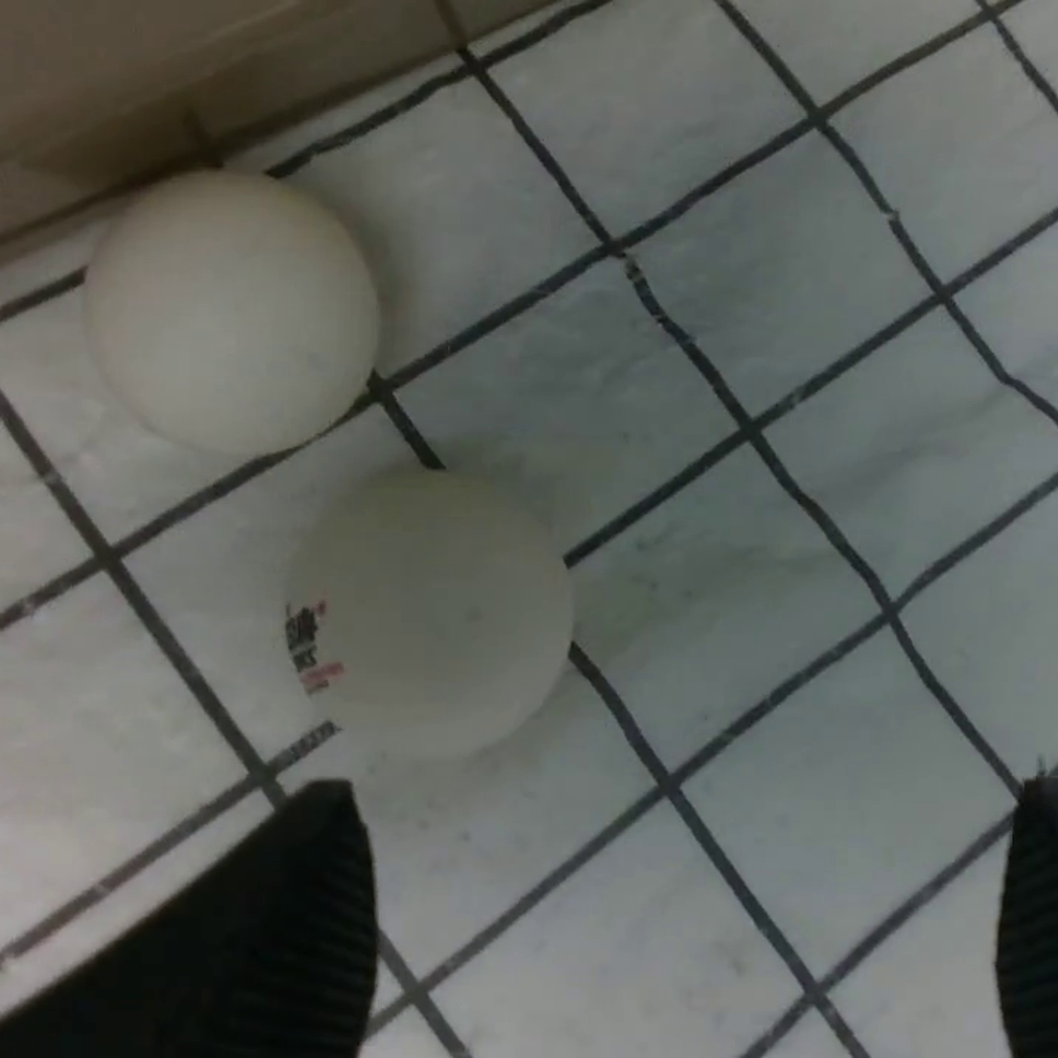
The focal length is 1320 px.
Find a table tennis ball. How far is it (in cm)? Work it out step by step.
Pixel: (231, 299)
Edge pixels: (85, 314), (376, 314)
Size in pixels = 376 - 85 = 291 px
True size ≈ 3.9 cm
Depth = focal length · true size / size in pixels = 1320 · 3.9 / 291 = 17.7 cm
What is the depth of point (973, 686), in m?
0.225
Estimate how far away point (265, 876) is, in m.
0.097
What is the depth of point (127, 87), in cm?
11.9
